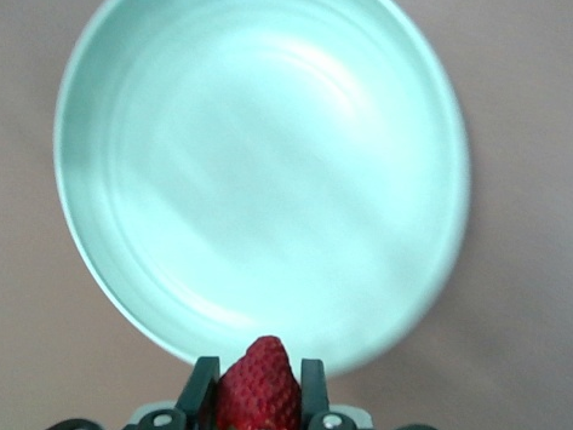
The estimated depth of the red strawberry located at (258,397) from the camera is 13cm.
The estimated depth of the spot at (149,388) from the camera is 29cm.
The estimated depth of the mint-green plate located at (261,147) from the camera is 23cm.
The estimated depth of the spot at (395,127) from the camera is 21cm.
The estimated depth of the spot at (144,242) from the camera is 26cm.
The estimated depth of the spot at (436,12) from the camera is 20cm.
